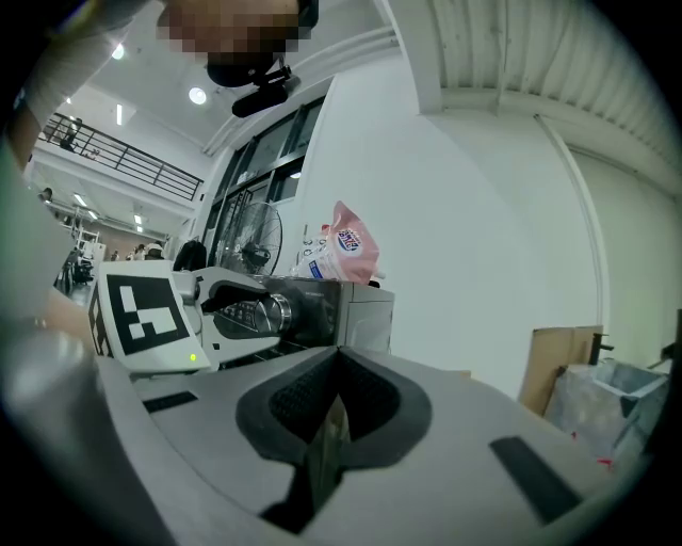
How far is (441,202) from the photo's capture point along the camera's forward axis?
812 mm

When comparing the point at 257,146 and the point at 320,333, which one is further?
the point at 257,146

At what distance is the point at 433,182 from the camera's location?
0.848 meters

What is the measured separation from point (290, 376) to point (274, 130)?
4.534 meters

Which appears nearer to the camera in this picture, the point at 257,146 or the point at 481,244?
the point at 481,244

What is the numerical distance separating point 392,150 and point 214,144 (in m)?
5.272

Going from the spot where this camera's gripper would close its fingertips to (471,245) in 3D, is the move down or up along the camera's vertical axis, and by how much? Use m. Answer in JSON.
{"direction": "up", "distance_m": 0.181}

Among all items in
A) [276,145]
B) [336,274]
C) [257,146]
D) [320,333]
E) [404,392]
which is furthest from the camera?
[257,146]

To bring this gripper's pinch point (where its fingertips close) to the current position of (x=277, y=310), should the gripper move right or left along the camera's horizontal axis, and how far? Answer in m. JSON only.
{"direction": "left", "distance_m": 0.081}

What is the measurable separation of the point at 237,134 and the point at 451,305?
5.421 meters

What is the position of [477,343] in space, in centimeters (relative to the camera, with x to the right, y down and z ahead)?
(68.7, 37.2, 62.0)

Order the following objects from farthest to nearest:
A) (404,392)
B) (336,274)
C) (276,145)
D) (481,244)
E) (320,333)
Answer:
(276,145) > (481,244) > (336,274) > (320,333) > (404,392)

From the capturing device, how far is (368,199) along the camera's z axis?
1025mm

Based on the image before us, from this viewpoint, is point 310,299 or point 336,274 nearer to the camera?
point 310,299

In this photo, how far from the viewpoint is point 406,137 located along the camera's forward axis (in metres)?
0.974

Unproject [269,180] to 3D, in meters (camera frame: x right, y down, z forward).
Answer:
(-1.099, -1.361, 2.146)

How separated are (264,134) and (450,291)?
4.807 metres

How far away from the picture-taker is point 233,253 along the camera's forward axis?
2.255m

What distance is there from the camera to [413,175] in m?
0.908

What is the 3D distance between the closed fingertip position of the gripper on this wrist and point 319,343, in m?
0.100

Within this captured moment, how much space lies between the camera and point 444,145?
83.8 cm

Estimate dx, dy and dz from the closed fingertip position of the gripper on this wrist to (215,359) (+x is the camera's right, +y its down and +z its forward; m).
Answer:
(-0.105, 0.028, 0.005)

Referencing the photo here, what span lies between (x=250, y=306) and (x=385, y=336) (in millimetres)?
393

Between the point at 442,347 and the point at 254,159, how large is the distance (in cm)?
433.5

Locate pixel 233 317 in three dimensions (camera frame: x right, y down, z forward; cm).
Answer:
(-20.5, 9.0, 26.7)

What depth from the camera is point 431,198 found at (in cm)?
84.3

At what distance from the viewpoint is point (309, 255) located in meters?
0.343
